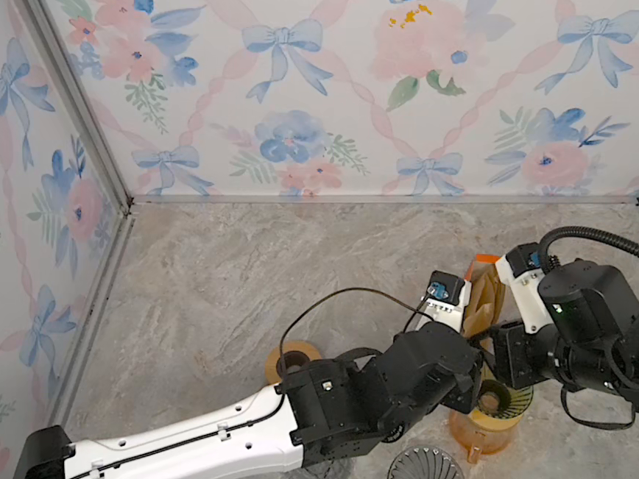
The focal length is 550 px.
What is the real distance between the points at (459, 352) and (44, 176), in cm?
84.3
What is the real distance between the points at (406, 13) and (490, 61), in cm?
19.0
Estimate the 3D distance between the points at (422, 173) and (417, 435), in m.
0.594
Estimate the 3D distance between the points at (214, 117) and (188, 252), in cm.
28.4
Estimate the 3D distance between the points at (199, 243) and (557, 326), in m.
0.847
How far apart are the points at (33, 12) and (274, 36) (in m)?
0.398
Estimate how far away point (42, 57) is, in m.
0.969
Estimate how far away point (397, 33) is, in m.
0.992
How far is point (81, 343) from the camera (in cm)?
105.1
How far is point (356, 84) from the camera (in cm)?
107.3
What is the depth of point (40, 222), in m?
0.972
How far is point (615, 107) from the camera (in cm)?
111.1
